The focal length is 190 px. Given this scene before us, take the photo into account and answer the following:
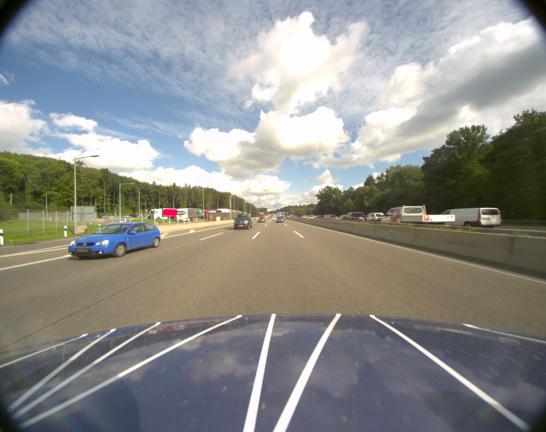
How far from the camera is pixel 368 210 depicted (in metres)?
73.6

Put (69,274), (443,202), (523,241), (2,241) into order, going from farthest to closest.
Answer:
(443,202) > (2,241) > (69,274) > (523,241)

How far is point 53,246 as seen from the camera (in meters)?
13.1

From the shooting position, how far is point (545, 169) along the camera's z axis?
2486cm

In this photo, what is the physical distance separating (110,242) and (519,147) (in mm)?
45999

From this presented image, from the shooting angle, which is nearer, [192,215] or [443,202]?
[443,202]

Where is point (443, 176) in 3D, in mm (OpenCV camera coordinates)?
(35508, -8832, 40221)

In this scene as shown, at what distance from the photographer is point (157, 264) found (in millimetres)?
7155

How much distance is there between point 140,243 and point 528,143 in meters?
47.1

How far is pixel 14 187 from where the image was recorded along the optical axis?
7446cm

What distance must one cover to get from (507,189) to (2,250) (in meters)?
54.1

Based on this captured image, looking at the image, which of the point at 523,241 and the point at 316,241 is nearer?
the point at 523,241

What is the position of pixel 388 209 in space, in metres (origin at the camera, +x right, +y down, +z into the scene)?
(34.82, -2.76, 58.32)

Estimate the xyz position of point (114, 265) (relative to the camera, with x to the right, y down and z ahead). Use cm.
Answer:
(-596, 177, 717)

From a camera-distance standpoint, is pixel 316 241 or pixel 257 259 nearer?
pixel 257 259

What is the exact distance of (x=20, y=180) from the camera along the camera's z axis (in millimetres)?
75823

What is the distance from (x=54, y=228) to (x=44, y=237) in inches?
328

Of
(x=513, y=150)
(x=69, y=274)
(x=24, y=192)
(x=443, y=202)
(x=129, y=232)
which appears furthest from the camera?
(x=24, y=192)

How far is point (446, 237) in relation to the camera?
23.5ft

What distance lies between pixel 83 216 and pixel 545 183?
59.7m

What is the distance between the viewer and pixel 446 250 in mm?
7022

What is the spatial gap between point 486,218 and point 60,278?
83.6 ft

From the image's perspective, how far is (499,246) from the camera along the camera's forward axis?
546 cm
